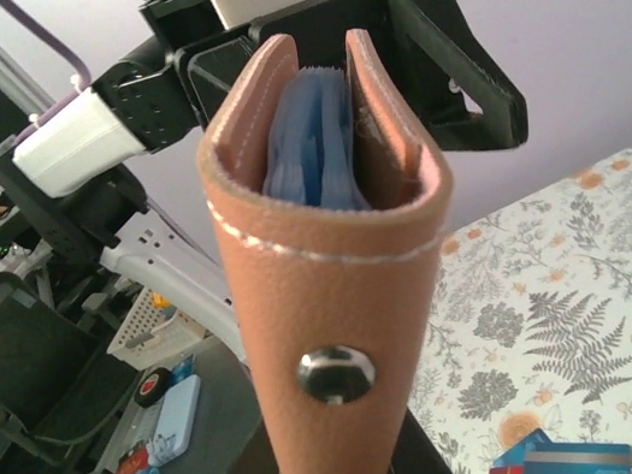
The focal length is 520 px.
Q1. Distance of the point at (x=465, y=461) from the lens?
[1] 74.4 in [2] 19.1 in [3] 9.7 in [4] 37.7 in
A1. 2

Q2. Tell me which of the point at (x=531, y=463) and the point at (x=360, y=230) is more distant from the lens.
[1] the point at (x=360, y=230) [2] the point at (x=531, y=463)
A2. 2

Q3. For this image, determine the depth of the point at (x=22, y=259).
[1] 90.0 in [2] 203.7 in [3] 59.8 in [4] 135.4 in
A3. 4

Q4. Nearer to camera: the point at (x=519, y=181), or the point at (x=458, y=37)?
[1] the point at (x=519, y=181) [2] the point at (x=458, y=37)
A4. 2

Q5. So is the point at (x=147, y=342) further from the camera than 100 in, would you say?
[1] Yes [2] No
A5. 2

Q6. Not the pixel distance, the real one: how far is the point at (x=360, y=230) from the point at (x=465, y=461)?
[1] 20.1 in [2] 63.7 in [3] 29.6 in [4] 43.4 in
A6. 1

